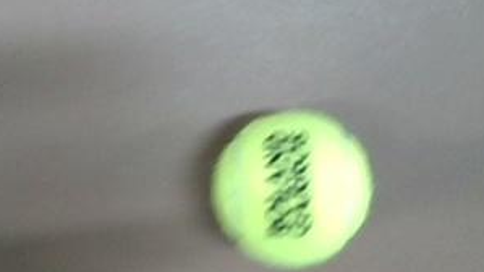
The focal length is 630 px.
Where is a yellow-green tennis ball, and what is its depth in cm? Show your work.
Position in the image: (292, 185)
Edges: (240, 246), (345, 129)
Span in pixels = sqrt((345 - 240)**2 + (246 - 129)**2) = 157 px
Real span ~ 6.8 cm
Depth = focal length * real span / span in pixels = 630 * 6.8 / 157 = 27.3 cm
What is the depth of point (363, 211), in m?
0.272
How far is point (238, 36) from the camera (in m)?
0.305
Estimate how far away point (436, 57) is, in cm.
31.0
